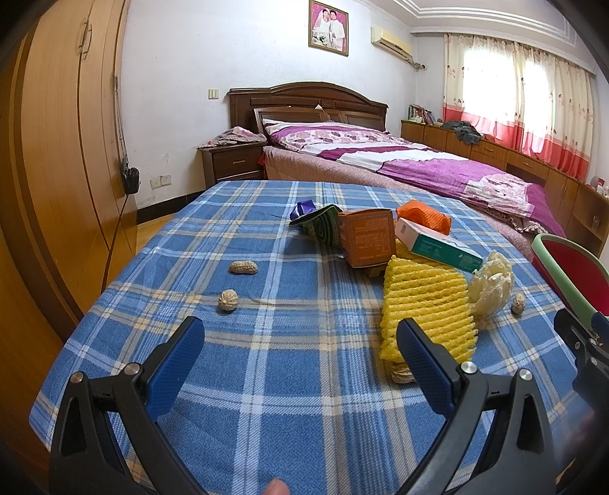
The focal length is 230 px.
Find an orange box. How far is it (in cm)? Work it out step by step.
Pixel: (366, 231)
Edge pixels: (365, 209), (370, 265)
Apparent size = sqrt((370 - 365)^2 + (265 - 209)^2) = 56 px
Actual size: about 5.1 cm
Distance = focal length * actual size / apparent size = 230 * 5.1 / 56 = 20.9 cm
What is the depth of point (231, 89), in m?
1.558
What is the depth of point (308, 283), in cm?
21.0
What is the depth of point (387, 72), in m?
2.374
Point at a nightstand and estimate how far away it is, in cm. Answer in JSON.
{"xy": [235, 162], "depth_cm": 158.8}
